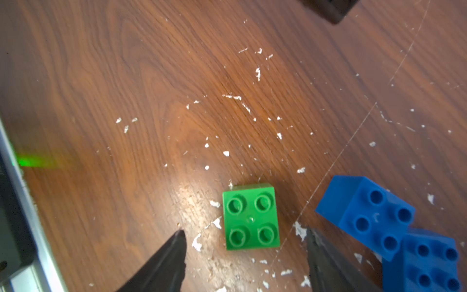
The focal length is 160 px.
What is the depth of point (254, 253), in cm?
12.9
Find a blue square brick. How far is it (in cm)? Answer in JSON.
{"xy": [357, 205], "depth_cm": 9.6}
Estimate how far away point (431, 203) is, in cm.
12.5
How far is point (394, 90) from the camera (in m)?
0.139
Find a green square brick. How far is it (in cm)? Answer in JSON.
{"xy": [250, 210], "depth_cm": 10.0}
